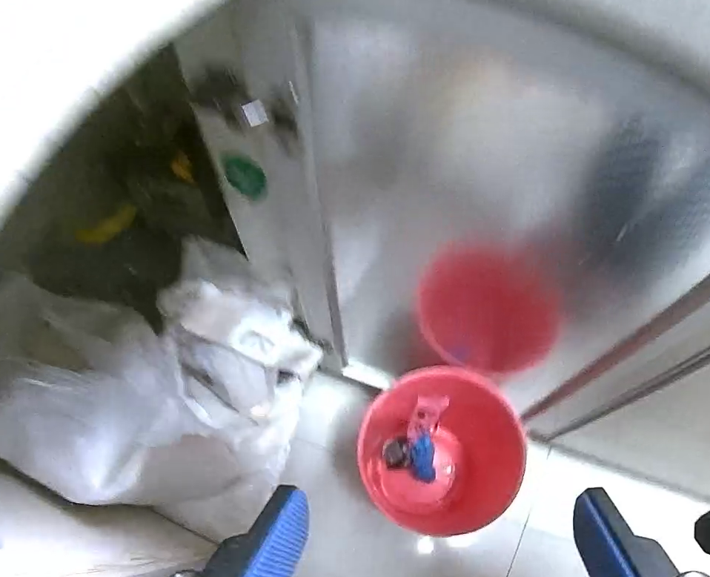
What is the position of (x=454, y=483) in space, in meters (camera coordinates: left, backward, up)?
(-0.135, -0.587, -0.271)

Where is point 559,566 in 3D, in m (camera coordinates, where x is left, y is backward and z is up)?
(-0.330, -0.602, -0.455)

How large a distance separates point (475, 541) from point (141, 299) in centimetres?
60.3

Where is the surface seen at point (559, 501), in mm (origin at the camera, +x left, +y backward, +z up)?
(-334, -647, -349)

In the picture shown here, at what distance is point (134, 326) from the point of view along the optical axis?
41.1 cm

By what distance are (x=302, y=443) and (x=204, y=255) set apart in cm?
37.9

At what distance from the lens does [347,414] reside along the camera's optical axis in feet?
2.431

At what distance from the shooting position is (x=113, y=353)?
375 millimetres

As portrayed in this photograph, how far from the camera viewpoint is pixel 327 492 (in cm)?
68.3

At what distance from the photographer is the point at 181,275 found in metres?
0.483

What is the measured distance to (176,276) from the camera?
1.605 ft

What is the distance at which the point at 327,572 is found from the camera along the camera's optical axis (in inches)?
24.58

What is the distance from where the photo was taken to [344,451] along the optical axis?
2.342ft

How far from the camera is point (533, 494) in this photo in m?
0.658

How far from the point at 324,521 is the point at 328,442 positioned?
0.129 metres
